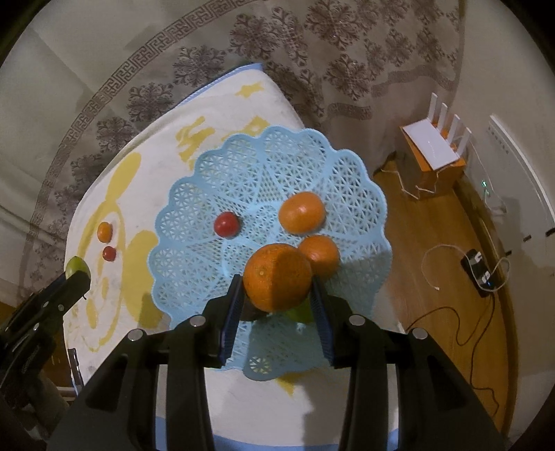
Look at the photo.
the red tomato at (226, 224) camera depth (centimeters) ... 20.9
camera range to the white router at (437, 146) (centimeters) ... 57.6
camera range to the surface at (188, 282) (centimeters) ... 19.7
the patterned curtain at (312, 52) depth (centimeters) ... 33.9
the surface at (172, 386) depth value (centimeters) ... 4.3
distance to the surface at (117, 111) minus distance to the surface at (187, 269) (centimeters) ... 17.7
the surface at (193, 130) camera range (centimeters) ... 30.9
